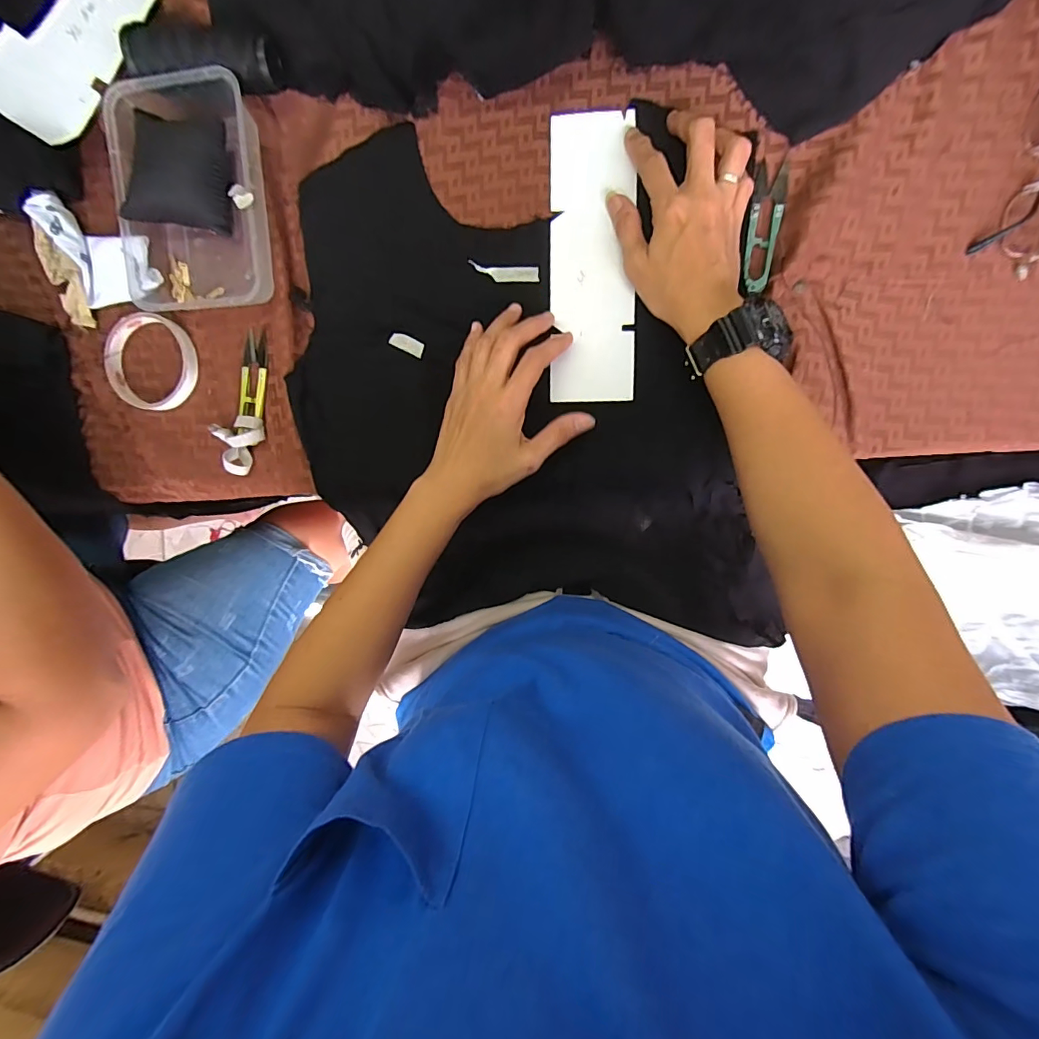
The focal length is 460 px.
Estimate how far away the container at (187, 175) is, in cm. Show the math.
Edge pixels: (170, 73), (207, 310)
Physical size ≈ 20.3 cm
Apparent size = √((207 − 170)² + (310 − 73)²) = 240 px
Depth = focal length × physical size ÷ apparent size = 460 × 20.3 ÷ 240 = 38.9 cm
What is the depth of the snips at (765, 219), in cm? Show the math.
Edge pixels: (785, 158), (762, 293)
Physical size ≈ 11.1 cm
Apparent size = √((785 − 762)² + (293 − 158)²) = 137 px
Depth = focal length × physical size ÷ apparent size = 460 × 11.1 ÷ 137 = 37.3 cm
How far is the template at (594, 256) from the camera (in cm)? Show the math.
Edge pixels: (594, 110), (592, 403)
Physical size ≈ 24.8 cm
Apparent size = √((594 − 592)² + (403 − 110)²) = 293 px
Depth = focal length × physical size ÷ apparent size = 460 × 24.8 ÷ 293 = 38.9 cm
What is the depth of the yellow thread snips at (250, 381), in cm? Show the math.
Edge pixels: (254, 333), (247, 431)
Physical size ≈ 8.8 cm
Apparent size = √((254 − 247)² + (431 − 333)²) = 98 px
Depth = focal length × physical size ÷ apparent size = 460 × 8.8 ÷ 98 = 41.3 cm
